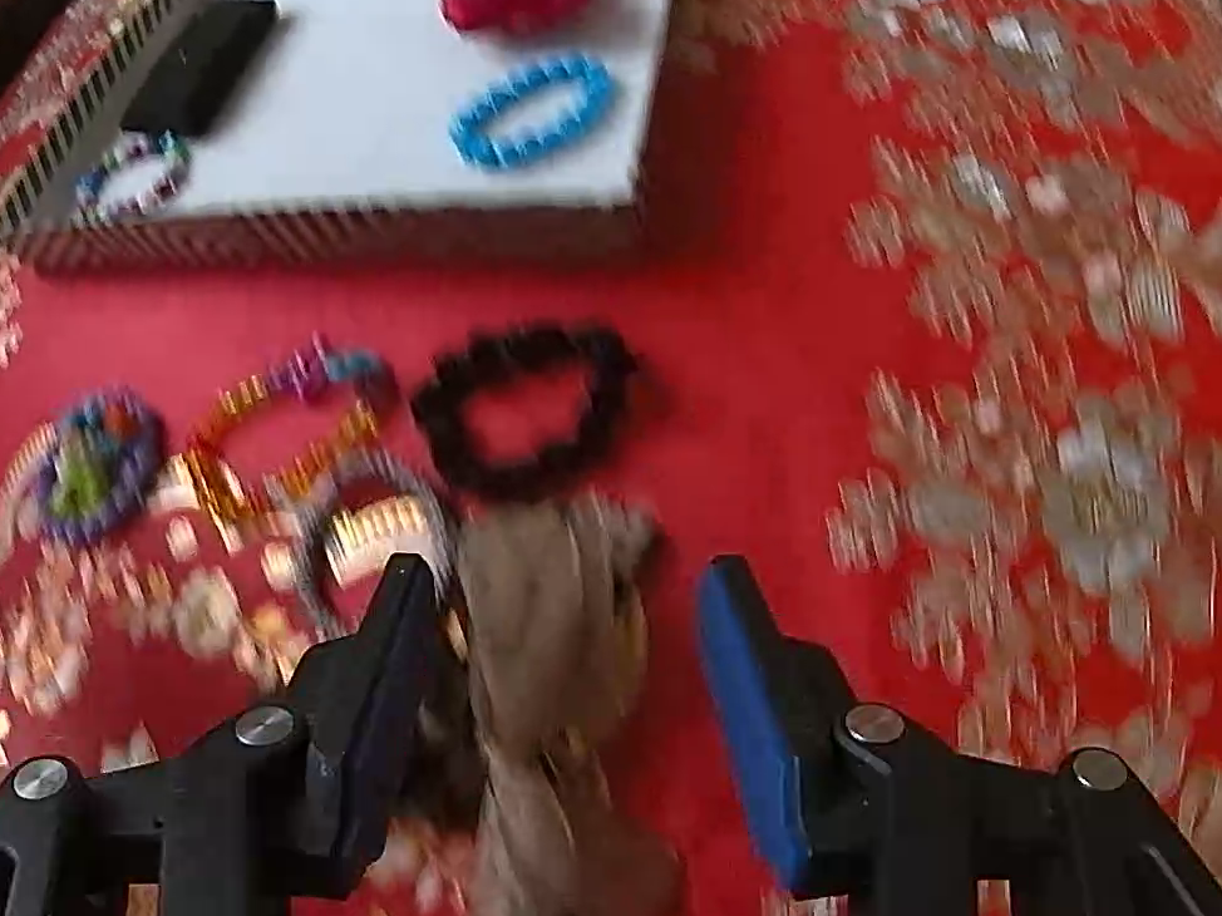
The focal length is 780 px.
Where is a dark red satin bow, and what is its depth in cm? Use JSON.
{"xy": [522, 10], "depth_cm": 31.8}
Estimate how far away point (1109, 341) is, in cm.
21.0
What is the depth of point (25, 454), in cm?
29.0
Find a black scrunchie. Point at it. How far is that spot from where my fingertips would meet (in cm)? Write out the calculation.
Where the fingertips would meet: pixel (559, 594), depth ≈ 12.9 cm
Black scrunchie: pixel (494, 360), depth ≈ 24.8 cm
Forward = object depth - fingertip depth = 24.8 - 12.9 = 11.9 cm
Right of the fingertips ≈ -2.0 cm
Down from the fingertips ≈ -4.3 cm
Straight-line distance = √(forward² + right² + down²) = √(11.9² + (-2.0)² + (-4.3)²) = 12.8 cm
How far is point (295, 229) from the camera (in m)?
0.274
